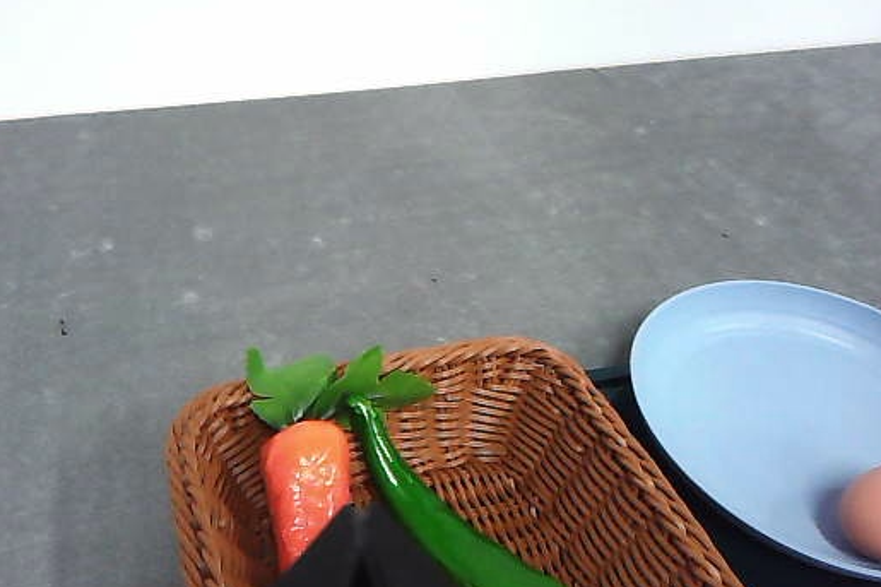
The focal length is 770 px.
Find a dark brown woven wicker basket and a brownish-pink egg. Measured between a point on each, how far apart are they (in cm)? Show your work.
Dark brown woven wicker basket: at (517, 440), depth ≈ 39.3 cm
Brownish-pink egg: at (868, 503), depth ≈ 37.1 cm
Gap in the image plane ≈ 16.4 cm
Depth gap = 39.3 − 37.1 = 2.2 cm
Total distance = √(gap in the image plane² + depth gap²) = √(16.4² + 2.2²) = 16.5 cm
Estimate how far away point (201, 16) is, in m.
0.668
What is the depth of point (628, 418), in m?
0.437
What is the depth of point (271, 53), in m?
0.707
